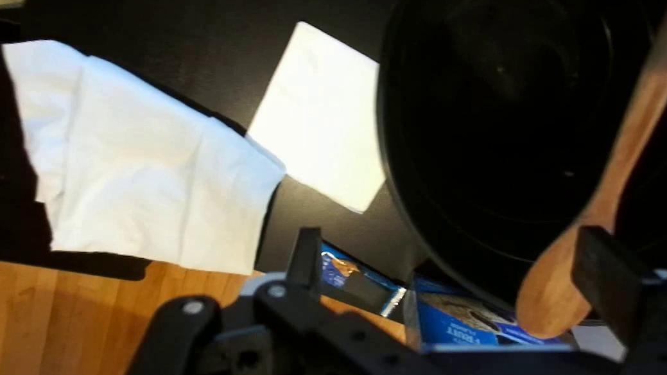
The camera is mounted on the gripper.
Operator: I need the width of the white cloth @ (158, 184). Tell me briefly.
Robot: Just about 28.4cm.
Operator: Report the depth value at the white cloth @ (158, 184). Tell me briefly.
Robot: Roughly 55.1cm from the viewpoint.
